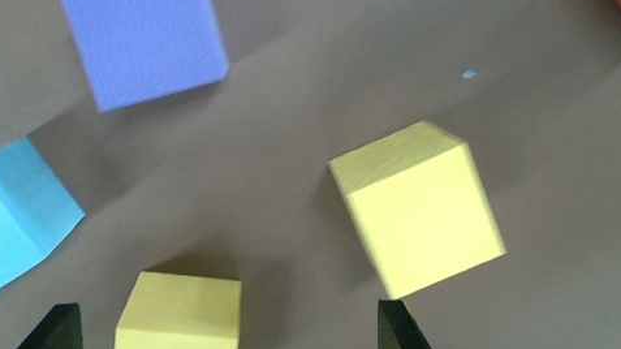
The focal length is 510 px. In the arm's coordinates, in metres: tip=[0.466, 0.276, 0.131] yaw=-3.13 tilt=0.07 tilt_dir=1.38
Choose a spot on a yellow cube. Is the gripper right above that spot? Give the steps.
Yellow cube: at (176, 345)
Where the gripper would land: (246, 184)
Error right in the image ≈ -0.035 m
Error up in the image ≈ -0.066 m
Image right, in the arm's axes = (cos(yaw), sin(yaw)) = (cos(-3.13), sin(-3.13)) = (-1.000, -0.012)
Image up, in the arm's axes = (-sin(yaw), cos(yaw)) = (0.012, -1.000)
Move = error right × image right + error up × image up = -0.035 × (-1.000, -0.012) + (-0.066) × (0.012, -1.000) = (0.034, 0.066) m
Target = tip + move = (0.466, 0.276) + (0.034, 0.066) = (0.500, 0.342) m
Distance to move = √(0.034² + 0.066²) = 0.074 m
Lined up (within 0.02 m)? 0.074 ≥ 0.02, so no
